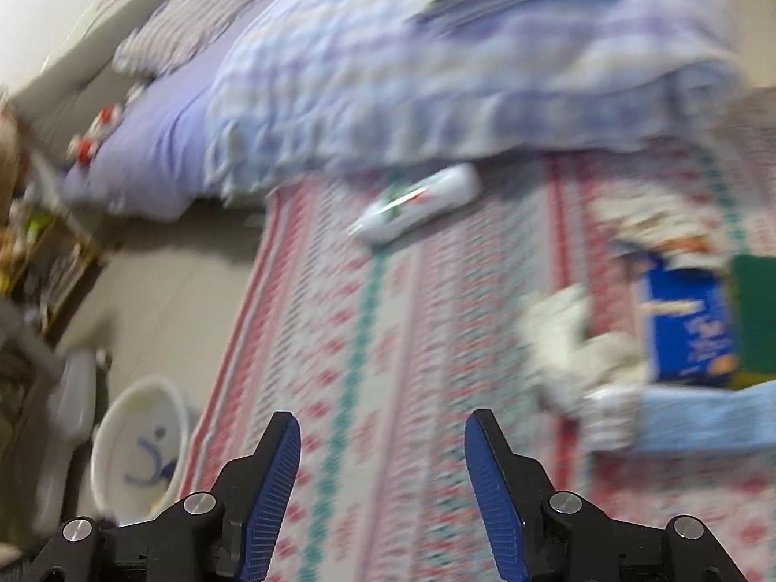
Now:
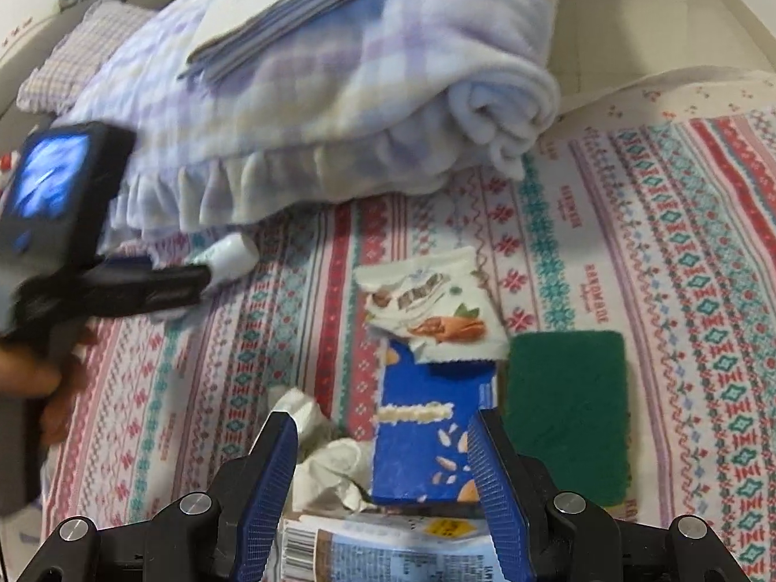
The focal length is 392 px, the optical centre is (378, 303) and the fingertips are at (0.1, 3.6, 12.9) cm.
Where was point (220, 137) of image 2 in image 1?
[456, 77]
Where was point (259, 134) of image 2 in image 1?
[503, 78]
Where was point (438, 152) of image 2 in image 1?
[652, 118]
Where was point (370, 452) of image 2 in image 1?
[640, 338]
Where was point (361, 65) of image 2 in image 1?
[604, 38]
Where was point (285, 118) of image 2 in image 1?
[529, 69]
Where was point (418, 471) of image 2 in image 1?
[684, 350]
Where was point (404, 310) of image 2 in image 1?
[642, 234]
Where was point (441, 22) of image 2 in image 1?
[681, 17]
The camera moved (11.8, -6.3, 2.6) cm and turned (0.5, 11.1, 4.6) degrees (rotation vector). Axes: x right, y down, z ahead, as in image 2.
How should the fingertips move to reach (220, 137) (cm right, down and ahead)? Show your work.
Match in image 1: (456, 77)
Lens distortion: too large to triangulate
Depth by eye ≈ 25.6 cm
Right of the camera ≈ -11.7 cm
Down from the camera ≈ -12.3 cm
Offset = (right, down, depth) − fingertips = (-11.7, -12.3, 25.6) − (0.1, 3.6, 12.9) = (-11.8, -15.9, 12.7) cm
Would closing now pinch that exact spot? no
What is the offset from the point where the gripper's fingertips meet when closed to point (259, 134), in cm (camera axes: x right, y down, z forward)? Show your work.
Match in image 1: (503, 78)
Lens distortion: too large to triangulate
Depth by eye ≈ 24.6 cm
Right of the camera ≈ -8.3 cm
Down from the camera ≈ -11.7 cm
Offset = (right, down, depth) − fingertips = (-8.3, -11.7, 24.6) − (0.1, 3.6, 12.9) = (-8.4, -15.3, 11.7) cm
Would closing now pinch that exact spot? no
